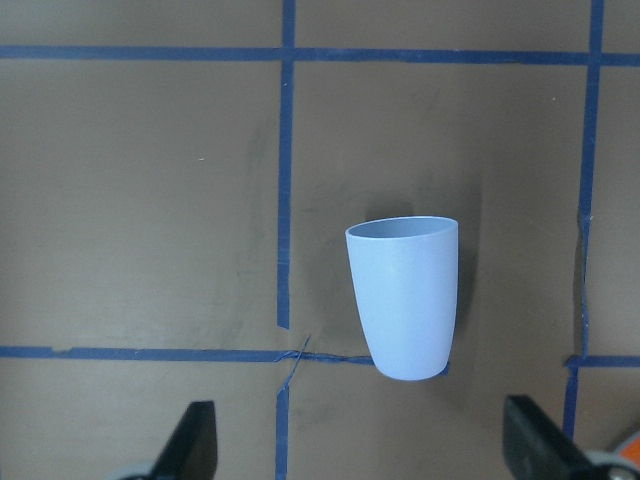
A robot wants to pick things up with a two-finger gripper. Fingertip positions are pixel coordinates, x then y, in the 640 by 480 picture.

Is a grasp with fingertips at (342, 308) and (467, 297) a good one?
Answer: Yes

